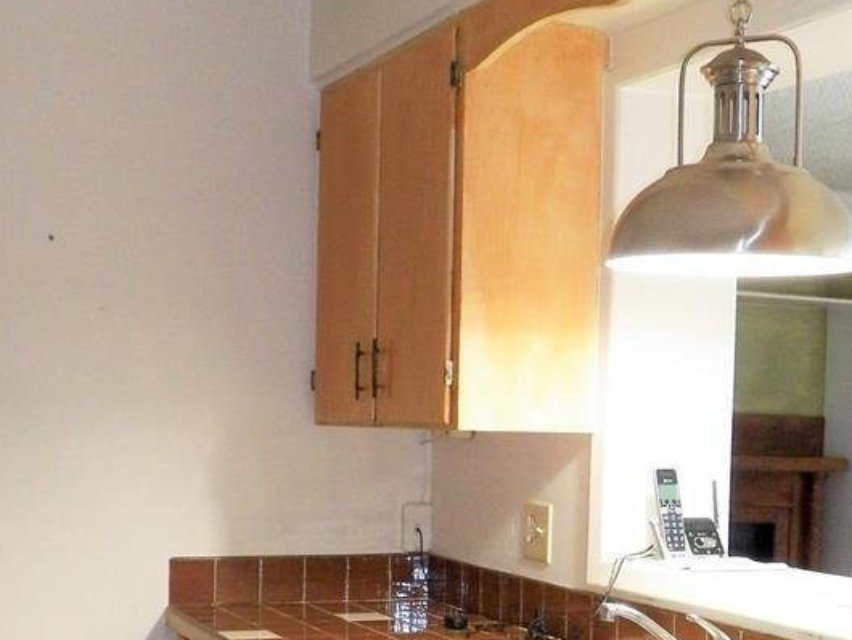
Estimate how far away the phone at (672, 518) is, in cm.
325.0
